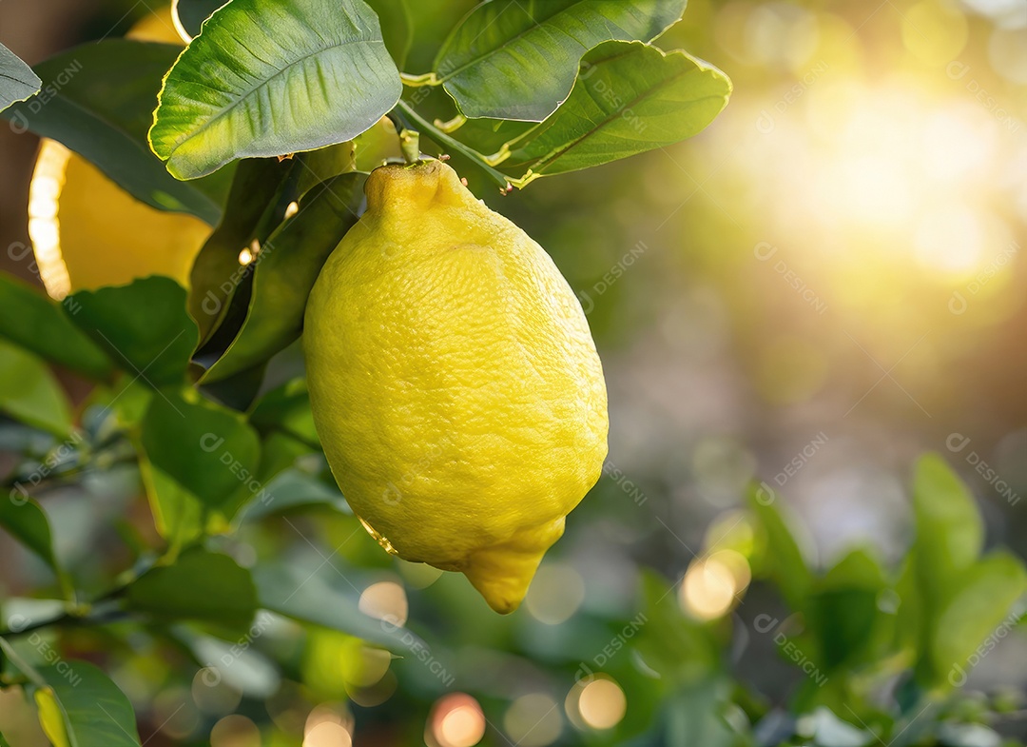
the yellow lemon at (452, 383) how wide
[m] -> 0.058
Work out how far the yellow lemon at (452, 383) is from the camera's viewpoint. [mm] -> 277
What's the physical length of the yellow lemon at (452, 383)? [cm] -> 9.3
